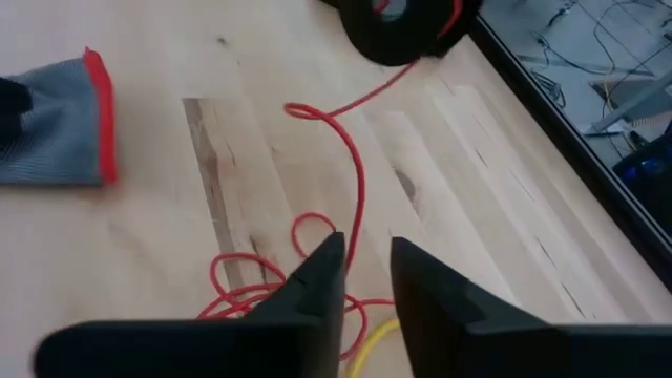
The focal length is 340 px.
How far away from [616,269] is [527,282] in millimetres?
115

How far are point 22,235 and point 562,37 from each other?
3.885 metres

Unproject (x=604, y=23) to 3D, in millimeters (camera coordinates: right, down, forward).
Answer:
(2801, -1754, 3531)

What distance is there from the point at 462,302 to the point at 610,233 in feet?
1.105

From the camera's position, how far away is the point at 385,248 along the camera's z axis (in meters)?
0.209

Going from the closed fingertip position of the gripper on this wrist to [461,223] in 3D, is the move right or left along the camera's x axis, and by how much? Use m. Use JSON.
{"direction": "right", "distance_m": 0.079}

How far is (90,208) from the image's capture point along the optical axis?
0.159 metres

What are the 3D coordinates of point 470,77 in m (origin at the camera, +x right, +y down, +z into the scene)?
(0.147, -0.125, 0.373)

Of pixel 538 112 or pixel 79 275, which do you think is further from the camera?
pixel 538 112

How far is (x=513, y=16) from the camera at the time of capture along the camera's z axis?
2872mm

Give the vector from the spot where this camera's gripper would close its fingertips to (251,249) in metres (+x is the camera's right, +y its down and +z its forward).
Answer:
(-0.055, 0.012, 0.068)

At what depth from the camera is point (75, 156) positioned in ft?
0.498

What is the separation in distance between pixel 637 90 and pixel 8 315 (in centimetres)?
394.8

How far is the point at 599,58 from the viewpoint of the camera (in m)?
3.090

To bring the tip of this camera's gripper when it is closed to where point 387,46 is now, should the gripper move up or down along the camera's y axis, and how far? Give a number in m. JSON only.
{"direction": "up", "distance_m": 0.093}

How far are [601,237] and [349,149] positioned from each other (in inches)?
9.75

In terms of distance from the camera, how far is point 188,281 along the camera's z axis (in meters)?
0.158

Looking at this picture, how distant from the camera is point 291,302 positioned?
6.3 cm

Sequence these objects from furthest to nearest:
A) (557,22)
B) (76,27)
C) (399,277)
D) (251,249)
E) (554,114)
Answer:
(557,22) → (554,114) → (76,27) → (251,249) → (399,277)

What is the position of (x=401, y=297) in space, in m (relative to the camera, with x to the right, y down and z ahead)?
(0.017, 0.029, 0.090)

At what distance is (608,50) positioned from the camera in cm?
318.9

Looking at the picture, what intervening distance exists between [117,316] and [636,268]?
39.1 cm

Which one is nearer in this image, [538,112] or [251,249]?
[251,249]

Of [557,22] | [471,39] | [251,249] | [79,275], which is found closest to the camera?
[79,275]

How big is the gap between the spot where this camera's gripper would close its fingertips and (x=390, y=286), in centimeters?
9.6

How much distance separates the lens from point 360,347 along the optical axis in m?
0.171

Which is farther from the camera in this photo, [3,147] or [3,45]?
[3,45]
